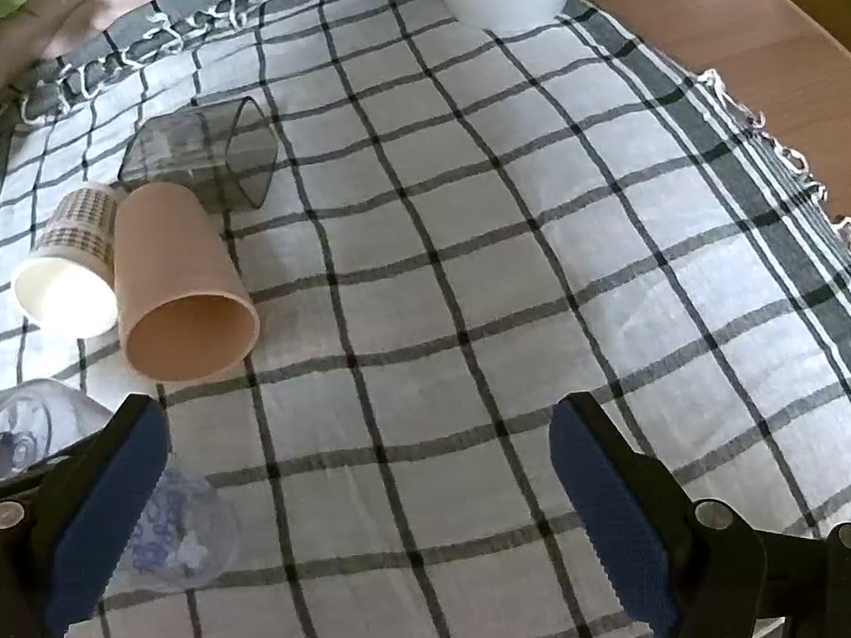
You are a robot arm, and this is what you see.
Does the tan cup @ (186, 337) fit in 100 mm of space side to side? Yes or no?
=> yes
